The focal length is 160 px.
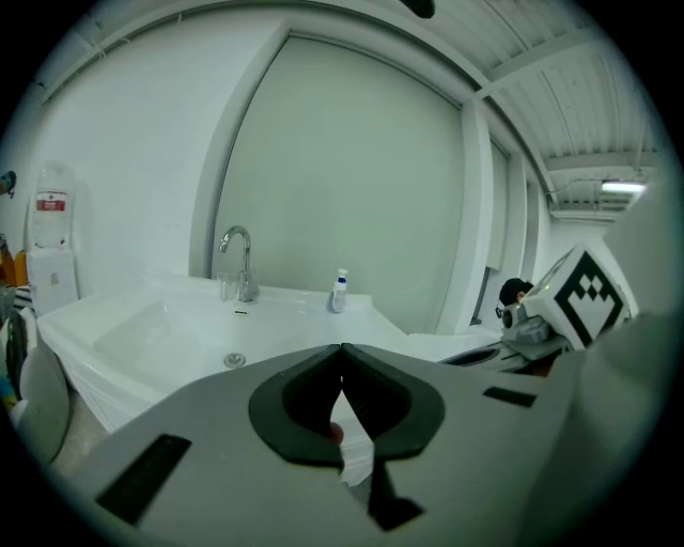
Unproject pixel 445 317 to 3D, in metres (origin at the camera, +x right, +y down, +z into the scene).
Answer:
(0.797, 0.357, 1.073)

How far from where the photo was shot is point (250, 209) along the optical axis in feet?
2.131

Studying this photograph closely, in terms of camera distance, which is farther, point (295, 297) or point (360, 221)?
point (360, 221)

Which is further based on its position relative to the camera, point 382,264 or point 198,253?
point 382,264

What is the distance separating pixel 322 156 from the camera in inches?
27.28

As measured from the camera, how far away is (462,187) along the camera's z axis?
97.9cm

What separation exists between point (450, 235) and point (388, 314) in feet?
2.339

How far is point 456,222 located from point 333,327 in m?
1.142

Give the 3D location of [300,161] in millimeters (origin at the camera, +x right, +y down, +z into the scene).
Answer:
(-186, -519, 670)

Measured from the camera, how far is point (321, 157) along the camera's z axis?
692 mm

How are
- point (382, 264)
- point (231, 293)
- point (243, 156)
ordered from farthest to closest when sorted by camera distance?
point (382, 264) → point (243, 156) → point (231, 293)

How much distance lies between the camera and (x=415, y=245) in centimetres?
92.6

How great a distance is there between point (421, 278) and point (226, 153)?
1.281 meters

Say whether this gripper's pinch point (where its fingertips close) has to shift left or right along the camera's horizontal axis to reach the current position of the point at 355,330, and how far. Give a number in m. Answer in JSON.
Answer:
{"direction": "right", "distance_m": 0.040}

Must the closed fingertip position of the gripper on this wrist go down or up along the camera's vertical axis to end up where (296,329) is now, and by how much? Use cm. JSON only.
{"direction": "down", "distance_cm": 13.2}

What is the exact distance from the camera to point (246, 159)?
59.6 cm

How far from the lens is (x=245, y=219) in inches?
25.56

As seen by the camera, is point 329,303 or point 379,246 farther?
point 379,246

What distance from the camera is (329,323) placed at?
1.713 feet

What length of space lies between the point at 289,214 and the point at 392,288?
2.309 feet

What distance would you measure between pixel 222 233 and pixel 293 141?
0.548 meters

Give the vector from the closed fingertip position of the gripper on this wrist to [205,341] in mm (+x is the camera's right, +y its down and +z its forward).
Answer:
(-416, 161, 274)

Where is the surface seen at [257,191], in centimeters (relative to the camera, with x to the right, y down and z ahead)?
(-37.6, -36.0, 64.2)

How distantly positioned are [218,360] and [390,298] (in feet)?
2.885

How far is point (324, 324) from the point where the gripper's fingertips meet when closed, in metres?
0.425

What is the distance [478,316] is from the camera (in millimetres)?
1552

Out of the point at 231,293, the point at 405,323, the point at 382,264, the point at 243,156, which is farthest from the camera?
the point at 405,323
